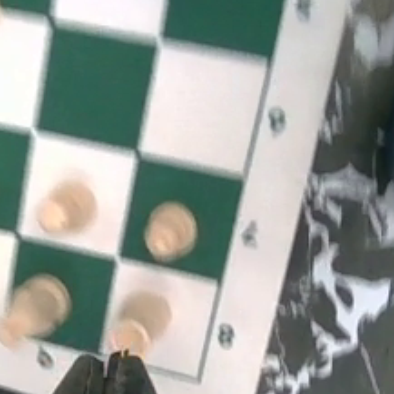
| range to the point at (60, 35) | 26.5 cm. |
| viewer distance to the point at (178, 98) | 26.3 cm. |
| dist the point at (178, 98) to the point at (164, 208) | 3.6 cm. |
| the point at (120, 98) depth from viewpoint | 26.6 cm. |
